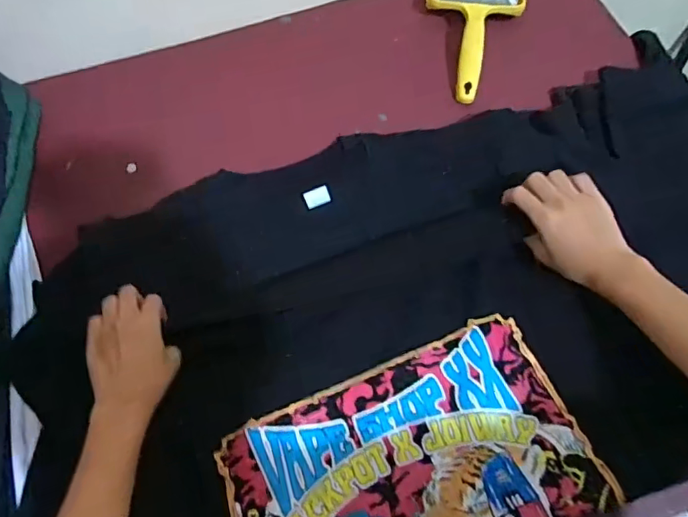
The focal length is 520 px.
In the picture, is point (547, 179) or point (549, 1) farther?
point (549, 1)

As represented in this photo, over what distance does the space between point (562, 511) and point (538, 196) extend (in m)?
0.256

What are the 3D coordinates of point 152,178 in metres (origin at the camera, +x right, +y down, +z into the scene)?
(-0.227, -0.097, 0.593)

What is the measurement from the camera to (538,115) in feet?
1.966

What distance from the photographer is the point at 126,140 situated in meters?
0.613

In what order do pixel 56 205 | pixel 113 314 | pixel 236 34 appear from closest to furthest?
1. pixel 113 314
2. pixel 56 205
3. pixel 236 34

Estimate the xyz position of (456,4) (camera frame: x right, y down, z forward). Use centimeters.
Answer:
(13.9, -31.8, 63.0)

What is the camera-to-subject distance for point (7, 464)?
0.439m

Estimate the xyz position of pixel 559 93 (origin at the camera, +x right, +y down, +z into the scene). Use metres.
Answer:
(0.247, -0.195, 0.611)

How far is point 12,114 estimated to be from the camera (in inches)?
20.89

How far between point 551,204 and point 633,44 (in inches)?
13.00

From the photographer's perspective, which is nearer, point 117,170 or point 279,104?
point 117,170

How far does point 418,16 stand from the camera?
0.685 meters

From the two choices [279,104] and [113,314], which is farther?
[279,104]

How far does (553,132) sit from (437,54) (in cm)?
19.6

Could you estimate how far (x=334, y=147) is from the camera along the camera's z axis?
613 mm

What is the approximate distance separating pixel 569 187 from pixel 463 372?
0.193 m

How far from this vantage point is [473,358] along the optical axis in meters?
0.506

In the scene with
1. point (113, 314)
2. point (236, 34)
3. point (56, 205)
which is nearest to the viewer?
point (113, 314)

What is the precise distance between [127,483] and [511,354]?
33.9 centimetres

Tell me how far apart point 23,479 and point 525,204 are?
49.6 centimetres

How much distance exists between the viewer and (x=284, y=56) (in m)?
0.734

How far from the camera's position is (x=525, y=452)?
485 mm
